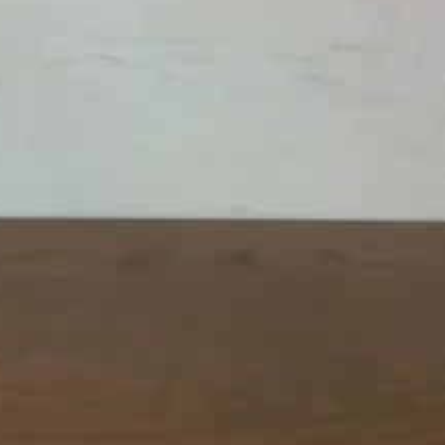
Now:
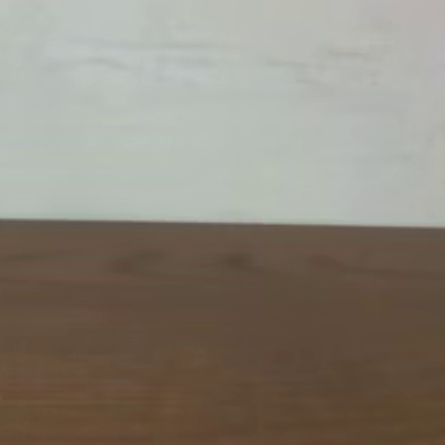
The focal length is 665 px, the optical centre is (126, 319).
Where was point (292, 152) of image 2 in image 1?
[297, 146]
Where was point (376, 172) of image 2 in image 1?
[382, 166]
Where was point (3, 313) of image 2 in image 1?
[9, 311]
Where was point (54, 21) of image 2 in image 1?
[56, 18]
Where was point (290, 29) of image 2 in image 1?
[294, 23]
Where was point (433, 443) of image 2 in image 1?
[443, 438]
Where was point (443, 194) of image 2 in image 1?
out of view
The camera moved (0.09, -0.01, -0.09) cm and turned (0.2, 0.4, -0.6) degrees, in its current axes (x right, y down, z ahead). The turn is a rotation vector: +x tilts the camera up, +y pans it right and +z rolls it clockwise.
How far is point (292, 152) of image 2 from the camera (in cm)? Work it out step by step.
Same point in image 1: (297, 146)
Lens distortion: small
With the camera's turn undone = (297, 146) rotated by (-0.2, -0.4, 0.6) degrees = (294, 151)
Parallax in x = 294 - 292 = 2 px, too small to triangulate
Estimated depth ≈ 57.1 cm
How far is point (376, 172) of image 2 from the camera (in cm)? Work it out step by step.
Same point in image 1: (382, 166)
Lens distortion: small
With the camera's turn undone = (382, 166) rotated by (-0.2, -0.4, 0.6) degrees = (378, 172)
Parallax in x = 378 - 376 = 2 px, too small to triangulate
Estimated depth ≈ 58.1 cm
